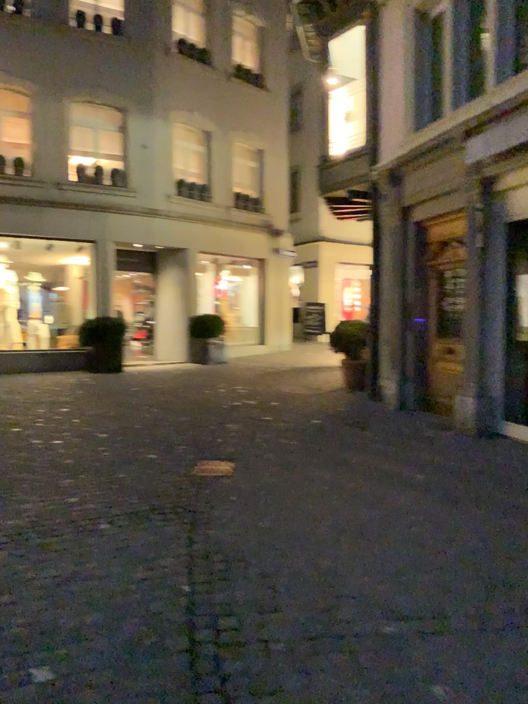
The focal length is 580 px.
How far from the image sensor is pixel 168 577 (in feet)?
9.50

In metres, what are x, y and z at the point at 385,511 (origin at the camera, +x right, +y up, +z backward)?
(0.80, -1.09, -3.81)

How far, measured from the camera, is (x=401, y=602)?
2631mm

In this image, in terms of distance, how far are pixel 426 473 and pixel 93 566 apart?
2.68 m

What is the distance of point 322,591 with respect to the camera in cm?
276

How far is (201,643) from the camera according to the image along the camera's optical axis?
234 centimetres

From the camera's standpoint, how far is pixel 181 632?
2.41 m

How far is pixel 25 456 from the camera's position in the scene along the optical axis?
498 centimetres

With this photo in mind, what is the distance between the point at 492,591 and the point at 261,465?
252 cm

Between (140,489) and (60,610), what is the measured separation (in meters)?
1.73

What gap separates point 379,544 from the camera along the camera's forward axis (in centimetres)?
330

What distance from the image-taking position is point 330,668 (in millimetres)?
2170

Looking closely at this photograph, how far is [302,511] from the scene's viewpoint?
384 cm

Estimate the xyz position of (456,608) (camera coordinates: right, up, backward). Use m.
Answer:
(0.85, -1.16, -2.57)

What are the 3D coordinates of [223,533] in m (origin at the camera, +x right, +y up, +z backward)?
(-0.24, -1.12, -3.47)
